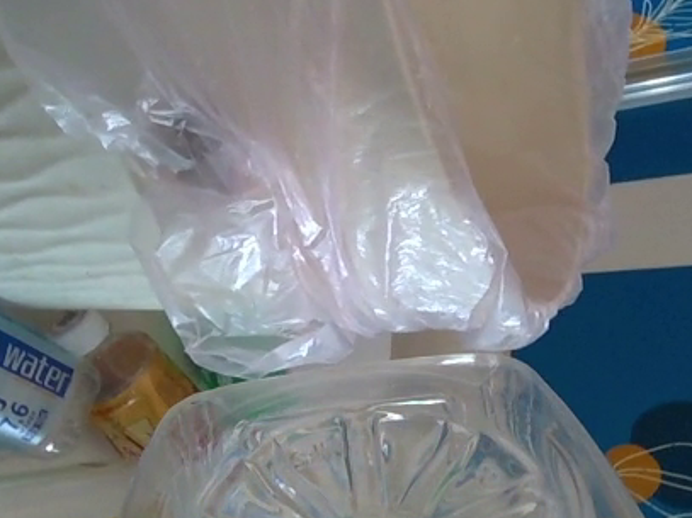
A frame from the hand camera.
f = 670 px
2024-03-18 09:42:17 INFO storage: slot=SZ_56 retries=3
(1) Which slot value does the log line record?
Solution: The log line records the slot as SZ_56.
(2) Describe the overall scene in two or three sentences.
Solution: A thin, translucent pinkish plastic bag fills the upper middle of the view, with a clear molded plastic item in front of it at the bottom. Bottles lie on the left near a pale cloth-like surface. On the right is a blue and beige patterned surface with orange dots and white lines.
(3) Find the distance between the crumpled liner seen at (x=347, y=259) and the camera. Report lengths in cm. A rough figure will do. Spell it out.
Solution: Eighteen centimetres.
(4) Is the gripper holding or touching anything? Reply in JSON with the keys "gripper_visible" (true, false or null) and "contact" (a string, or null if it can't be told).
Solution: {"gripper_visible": false, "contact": null}
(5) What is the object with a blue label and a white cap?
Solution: It is a plastic water bottle.
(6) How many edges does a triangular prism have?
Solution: Nine edges
